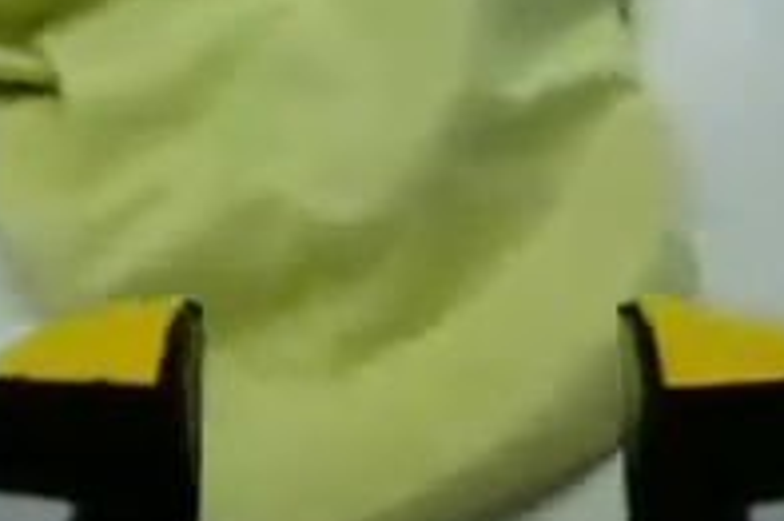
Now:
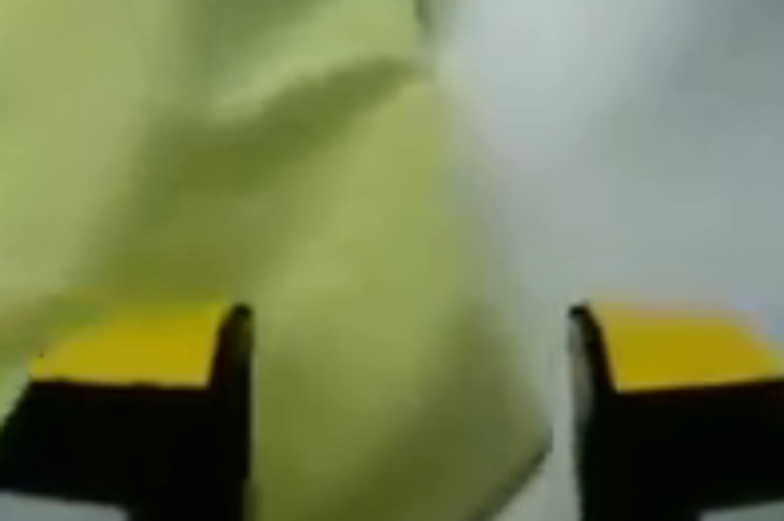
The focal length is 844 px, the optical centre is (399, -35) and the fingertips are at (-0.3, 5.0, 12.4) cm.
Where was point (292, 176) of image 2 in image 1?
[544, 157]
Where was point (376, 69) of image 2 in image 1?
[603, 81]
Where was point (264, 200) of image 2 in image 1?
[533, 163]
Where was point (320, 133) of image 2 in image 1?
[563, 126]
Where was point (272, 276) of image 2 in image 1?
[523, 233]
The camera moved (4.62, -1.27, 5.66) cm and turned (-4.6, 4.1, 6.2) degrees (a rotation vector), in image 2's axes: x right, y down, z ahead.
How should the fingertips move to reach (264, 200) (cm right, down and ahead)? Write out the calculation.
Match in image 1: (533, 163)
Lens distortion: small
With the camera's turn undone = (533, 163) rotated by (4.6, -4.1, -6.2) degrees = (487, 79)
Parallax in x = 487 - 264 = 223 px
Pixels from centre = 487 - 399 = 88 px
Depth = (focal length * move right - pixels from centre * move ahead) / parallax = (844 * 4.62 - 88 * 5.66) / 223 = (3899.28 - 498.08) / 223 = 3401.2 / 223 = 15.3 cm
Right of the camera: about -2.5 cm
Down from the camera: about 4.4 cm
Offset = (right, down, depth) - fingertips = (-2.5, 4.4, 15.3) - (-0.3, 5.0, 12.4) = (-2.2, -0.6, 2.9) cm
Between the fingers? no
